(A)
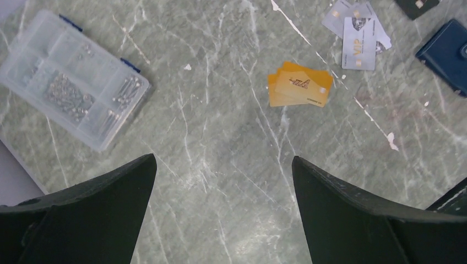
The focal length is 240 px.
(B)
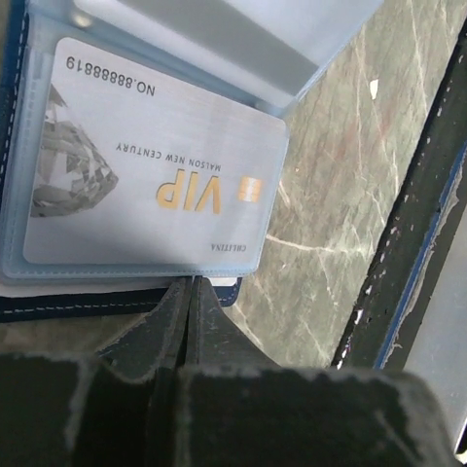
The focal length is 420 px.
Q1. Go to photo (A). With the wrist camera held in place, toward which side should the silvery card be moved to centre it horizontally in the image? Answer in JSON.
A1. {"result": "left"}

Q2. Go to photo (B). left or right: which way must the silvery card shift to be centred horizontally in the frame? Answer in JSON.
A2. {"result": "right"}

